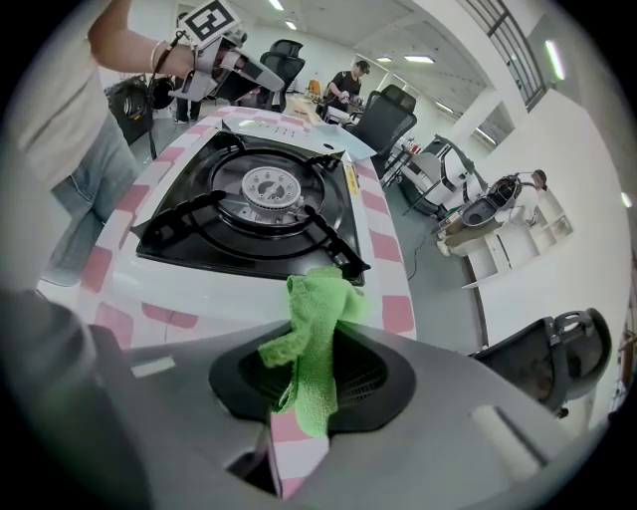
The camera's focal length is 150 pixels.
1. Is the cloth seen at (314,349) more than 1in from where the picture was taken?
Yes.
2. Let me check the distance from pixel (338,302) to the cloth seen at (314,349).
33mm.
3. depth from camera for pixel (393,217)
1716mm.
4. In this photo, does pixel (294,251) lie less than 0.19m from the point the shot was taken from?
Yes.
